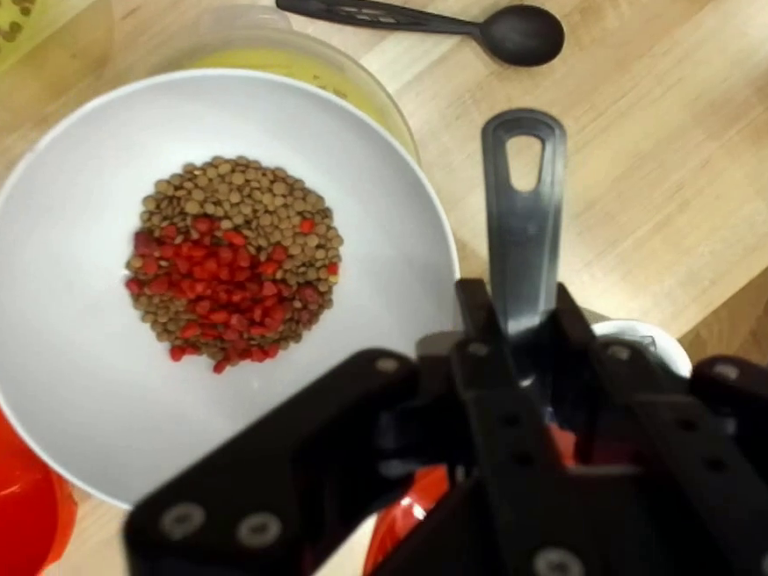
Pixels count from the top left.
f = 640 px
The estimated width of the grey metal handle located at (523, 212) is 0.6 inches.
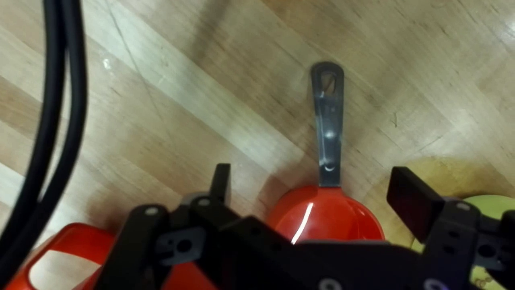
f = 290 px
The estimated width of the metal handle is 0.6 inches.
